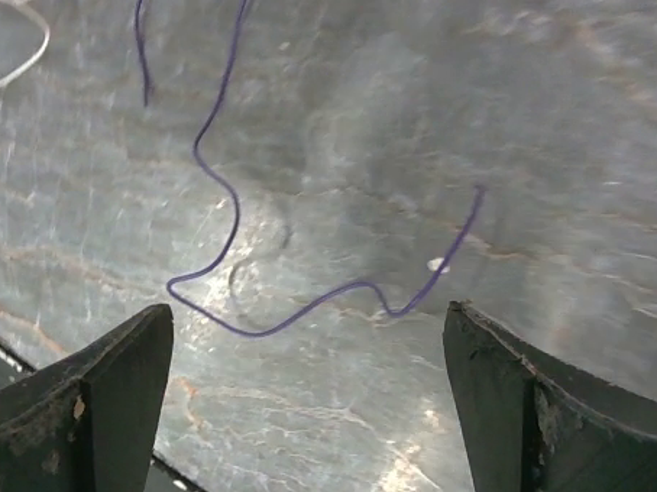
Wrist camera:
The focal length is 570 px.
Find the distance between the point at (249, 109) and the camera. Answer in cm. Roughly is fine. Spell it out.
twenty-four centimetres
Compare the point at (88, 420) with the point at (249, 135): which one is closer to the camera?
the point at (88, 420)
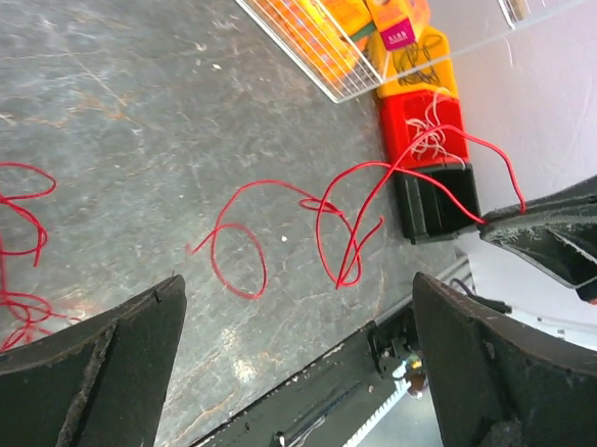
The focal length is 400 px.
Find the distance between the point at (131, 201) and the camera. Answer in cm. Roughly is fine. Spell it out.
thirty-four centimetres
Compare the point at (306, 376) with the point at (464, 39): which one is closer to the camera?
the point at (306, 376)
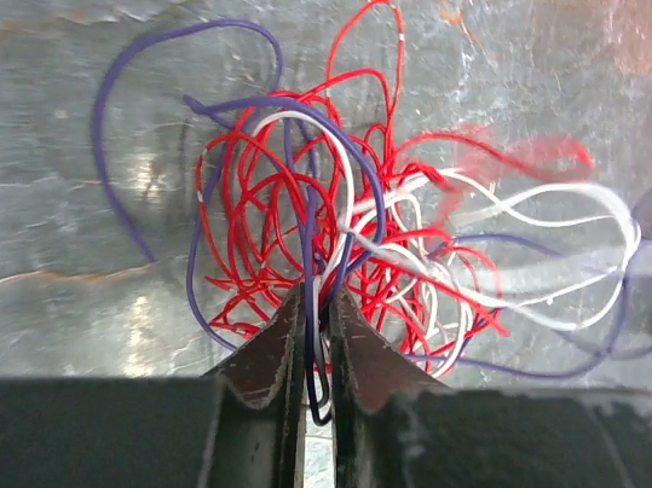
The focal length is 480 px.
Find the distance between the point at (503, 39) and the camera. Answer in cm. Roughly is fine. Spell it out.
twenty-three centimetres
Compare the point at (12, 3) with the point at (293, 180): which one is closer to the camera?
the point at (12, 3)
